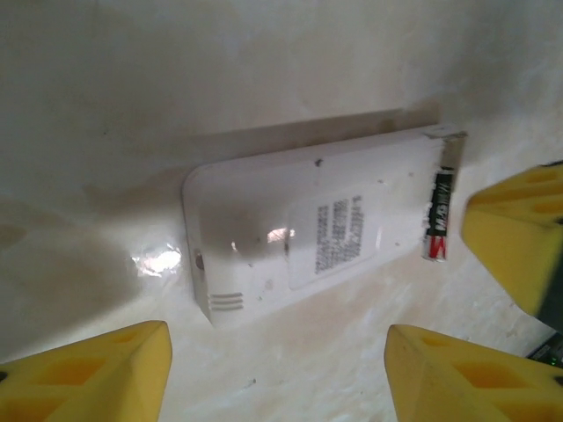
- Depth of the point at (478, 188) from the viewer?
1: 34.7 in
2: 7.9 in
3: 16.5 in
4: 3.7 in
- 2
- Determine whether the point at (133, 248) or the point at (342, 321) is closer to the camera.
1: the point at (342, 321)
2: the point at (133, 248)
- 2
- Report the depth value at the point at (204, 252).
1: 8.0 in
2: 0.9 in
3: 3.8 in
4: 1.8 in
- 3
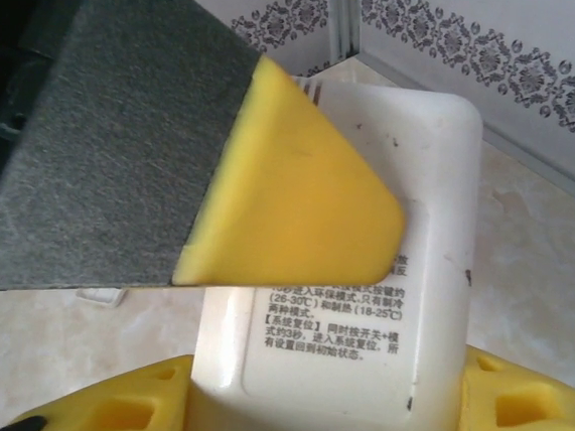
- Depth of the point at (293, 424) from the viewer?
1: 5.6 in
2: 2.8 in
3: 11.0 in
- 2
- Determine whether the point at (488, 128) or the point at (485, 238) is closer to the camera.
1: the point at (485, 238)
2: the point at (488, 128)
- 1
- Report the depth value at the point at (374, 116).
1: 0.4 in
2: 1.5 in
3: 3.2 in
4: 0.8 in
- 3
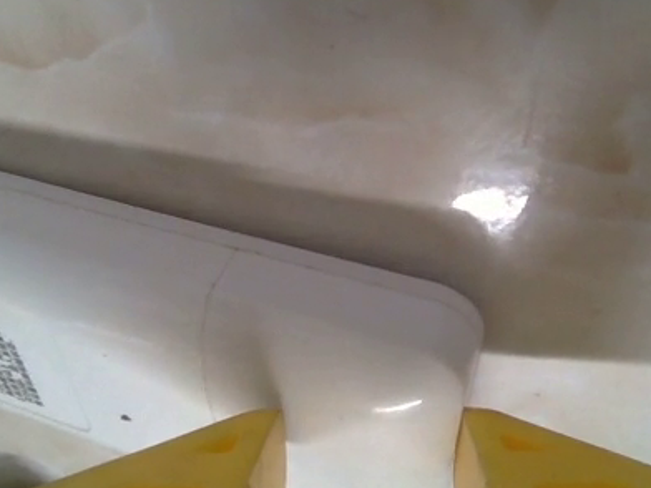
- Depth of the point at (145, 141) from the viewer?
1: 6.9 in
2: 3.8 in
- 2
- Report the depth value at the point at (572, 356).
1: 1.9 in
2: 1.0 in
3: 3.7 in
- 3
